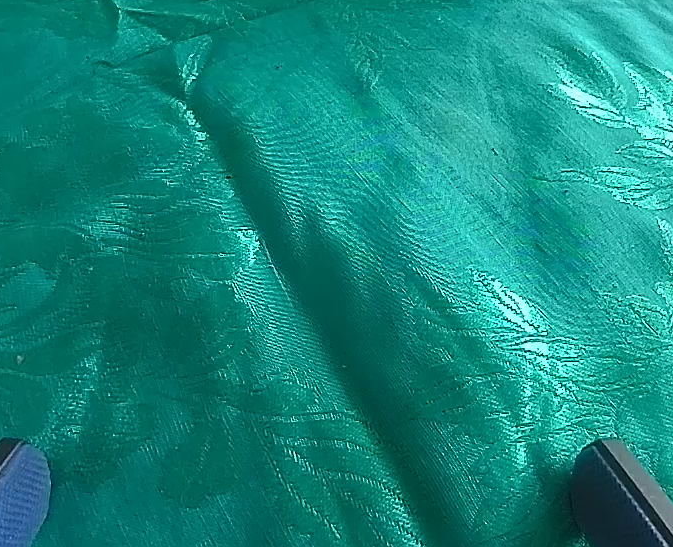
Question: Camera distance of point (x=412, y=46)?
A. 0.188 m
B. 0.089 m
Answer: A

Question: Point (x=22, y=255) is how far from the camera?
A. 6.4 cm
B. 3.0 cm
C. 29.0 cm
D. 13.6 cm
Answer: D

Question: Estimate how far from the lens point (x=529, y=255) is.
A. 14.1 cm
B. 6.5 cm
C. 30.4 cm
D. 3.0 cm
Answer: A

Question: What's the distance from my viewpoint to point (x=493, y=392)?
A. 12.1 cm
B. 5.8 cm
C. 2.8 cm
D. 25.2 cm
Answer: A

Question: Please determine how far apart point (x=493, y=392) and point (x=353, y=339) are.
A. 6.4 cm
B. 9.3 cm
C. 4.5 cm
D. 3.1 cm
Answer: D

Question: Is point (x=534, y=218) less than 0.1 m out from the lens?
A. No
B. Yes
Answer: A

